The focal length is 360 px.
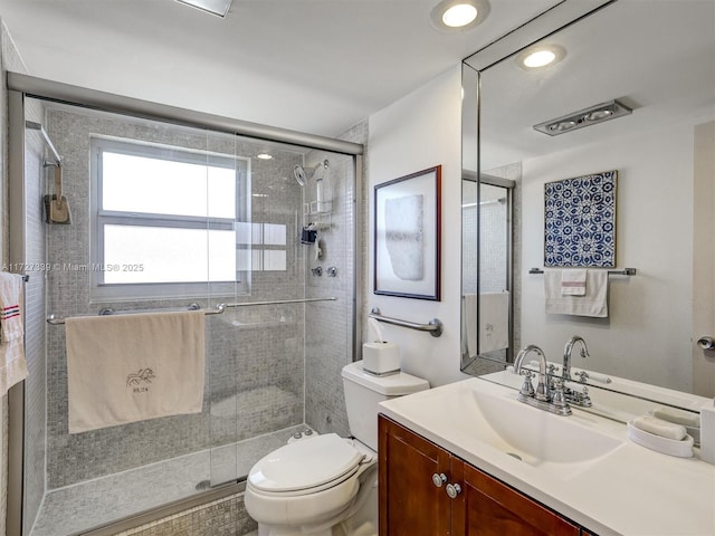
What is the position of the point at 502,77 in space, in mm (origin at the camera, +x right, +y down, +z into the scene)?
(588, -774, 1470)

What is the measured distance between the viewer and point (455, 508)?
0.96 metres

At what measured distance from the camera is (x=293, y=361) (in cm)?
241

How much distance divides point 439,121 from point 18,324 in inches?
72.8

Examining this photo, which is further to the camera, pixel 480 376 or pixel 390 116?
pixel 390 116

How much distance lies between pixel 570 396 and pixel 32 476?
228cm

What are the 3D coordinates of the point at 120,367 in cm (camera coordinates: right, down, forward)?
(-105, 44, 160)

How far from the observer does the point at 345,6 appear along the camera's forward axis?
123 centimetres

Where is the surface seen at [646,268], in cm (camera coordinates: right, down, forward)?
(85, 0, 107)

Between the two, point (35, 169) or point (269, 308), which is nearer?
point (35, 169)

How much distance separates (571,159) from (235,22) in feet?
4.26

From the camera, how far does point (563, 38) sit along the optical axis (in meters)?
1.24

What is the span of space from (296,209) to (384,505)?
5.34ft

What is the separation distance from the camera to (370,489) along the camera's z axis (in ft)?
5.35

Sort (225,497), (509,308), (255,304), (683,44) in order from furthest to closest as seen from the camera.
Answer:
(255,304), (225,497), (509,308), (683,44)

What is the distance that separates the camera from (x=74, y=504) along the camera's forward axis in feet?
6.08

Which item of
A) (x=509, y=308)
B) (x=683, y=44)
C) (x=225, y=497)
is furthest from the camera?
(x=225, y=497)

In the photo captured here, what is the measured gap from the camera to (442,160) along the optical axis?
5.54 ft

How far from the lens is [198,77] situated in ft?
5.66

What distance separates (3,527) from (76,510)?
474 millimetres

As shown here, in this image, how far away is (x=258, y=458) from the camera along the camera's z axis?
2.09m

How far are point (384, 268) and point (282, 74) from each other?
110 cm

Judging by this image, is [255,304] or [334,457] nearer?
[334,457]
